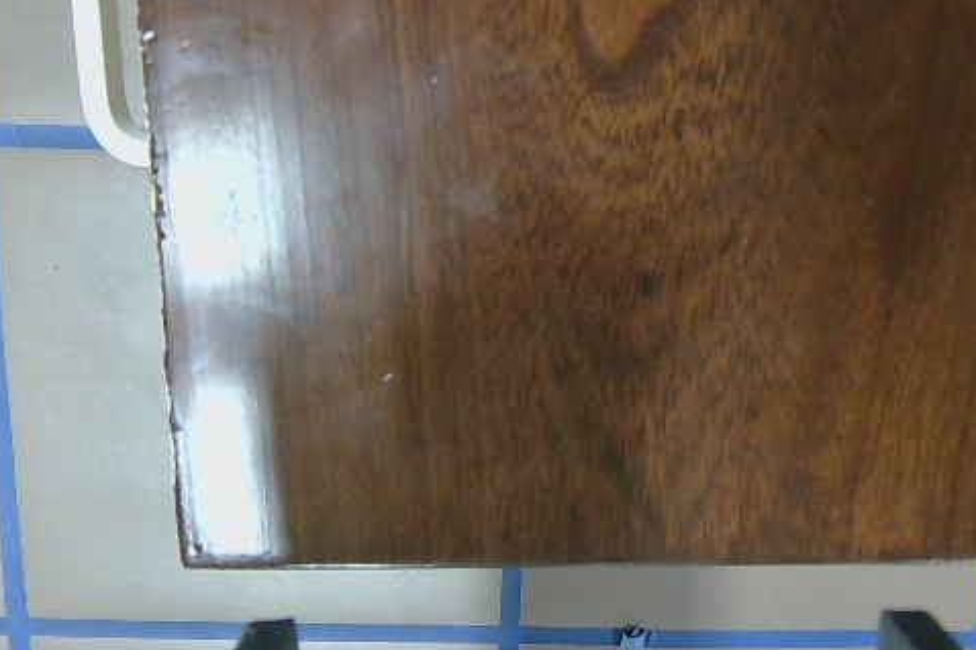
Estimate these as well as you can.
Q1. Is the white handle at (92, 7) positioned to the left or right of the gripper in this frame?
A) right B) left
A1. B

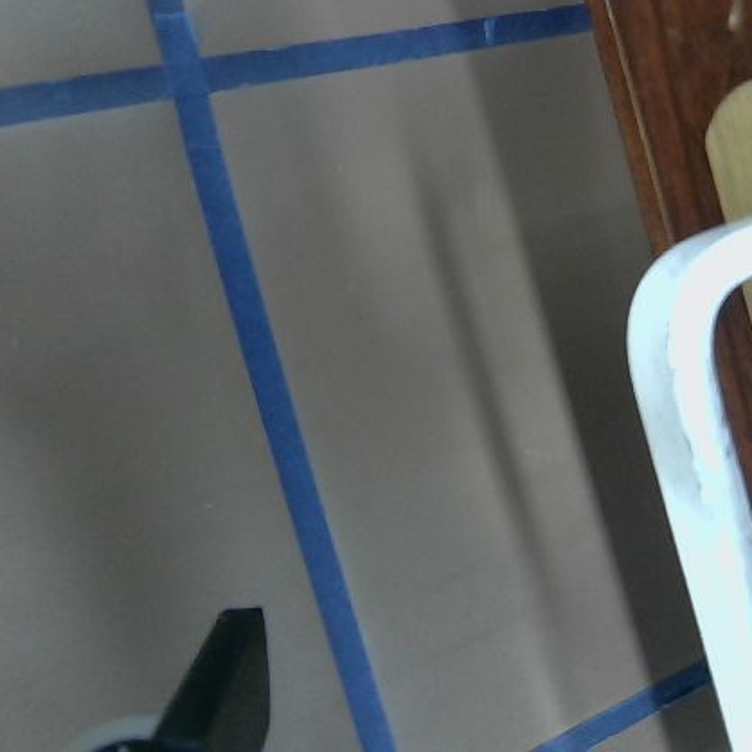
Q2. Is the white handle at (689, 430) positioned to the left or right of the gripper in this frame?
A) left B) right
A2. B

